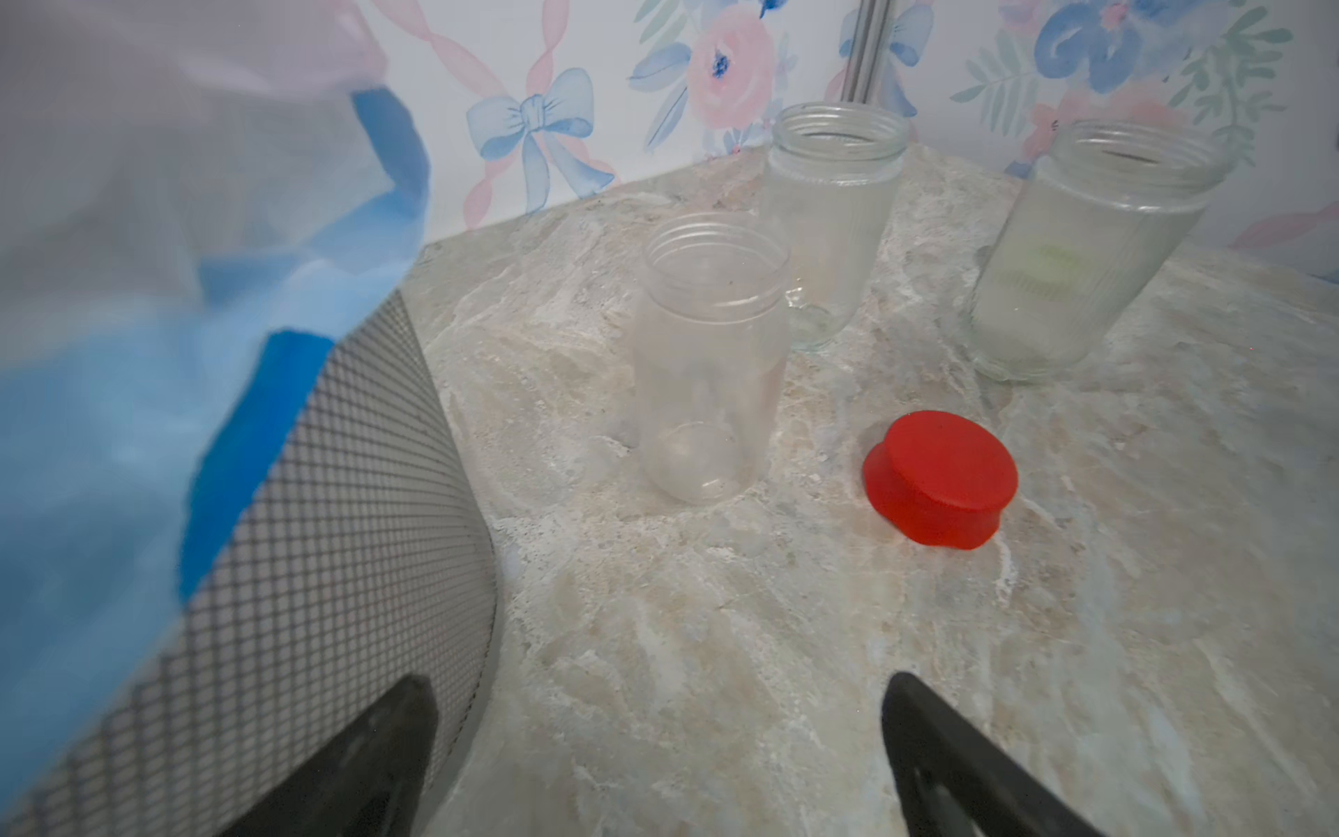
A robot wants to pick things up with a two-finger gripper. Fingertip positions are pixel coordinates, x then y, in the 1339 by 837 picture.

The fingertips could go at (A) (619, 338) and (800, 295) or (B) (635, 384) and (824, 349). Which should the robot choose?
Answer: A

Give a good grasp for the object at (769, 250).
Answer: [[614, 312], [813, 324]]

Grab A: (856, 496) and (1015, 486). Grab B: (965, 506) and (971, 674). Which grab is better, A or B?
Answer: A

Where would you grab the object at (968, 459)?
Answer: [[857, 440], [1019, 538]]

